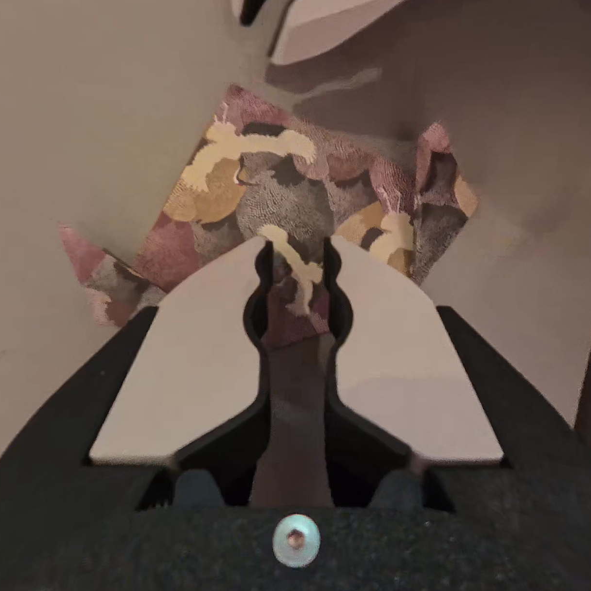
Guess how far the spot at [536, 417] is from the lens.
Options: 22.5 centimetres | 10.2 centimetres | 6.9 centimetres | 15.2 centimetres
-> 6.9 centimetres
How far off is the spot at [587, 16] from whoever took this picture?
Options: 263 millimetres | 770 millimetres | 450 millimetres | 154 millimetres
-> 154 millimetres
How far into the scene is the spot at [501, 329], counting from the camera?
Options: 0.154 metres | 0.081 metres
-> 0.154 metres
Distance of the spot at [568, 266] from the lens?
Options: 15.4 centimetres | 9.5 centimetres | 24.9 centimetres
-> 15.4 centimetres
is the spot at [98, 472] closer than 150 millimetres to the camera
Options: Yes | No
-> Yes
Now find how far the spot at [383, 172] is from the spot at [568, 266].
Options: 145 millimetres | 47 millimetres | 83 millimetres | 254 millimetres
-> 83 millimetres
